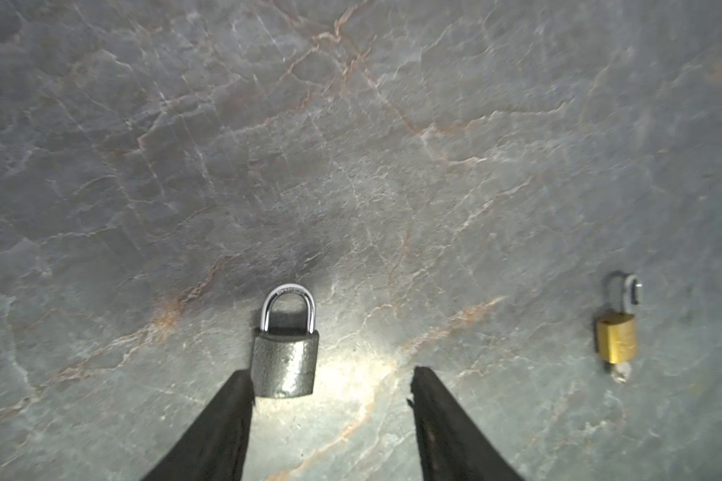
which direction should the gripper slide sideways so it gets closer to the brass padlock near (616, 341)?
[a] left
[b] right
[b] right
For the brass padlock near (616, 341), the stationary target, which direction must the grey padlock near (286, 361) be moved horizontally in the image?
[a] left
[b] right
[b] right
